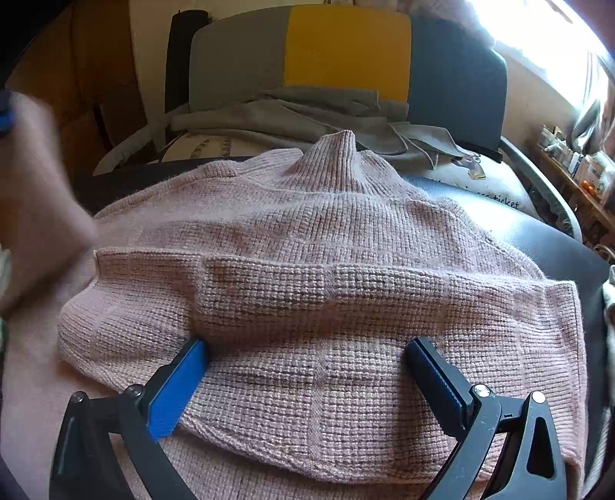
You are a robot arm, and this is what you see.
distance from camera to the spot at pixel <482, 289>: 11.7 cm
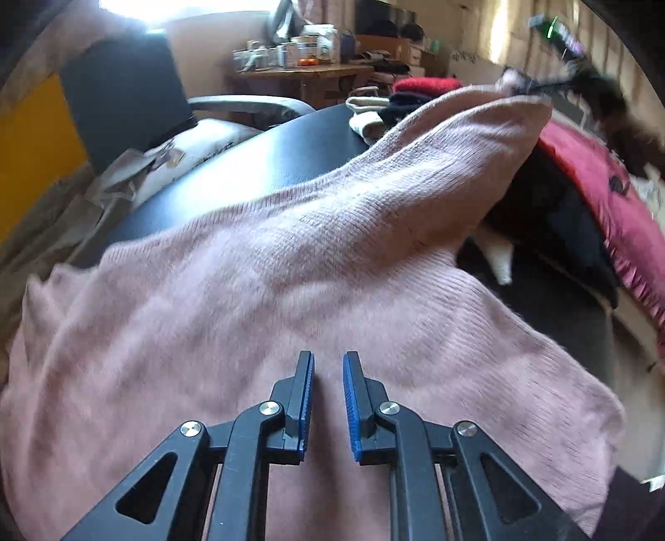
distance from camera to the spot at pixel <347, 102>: 34.8 cm
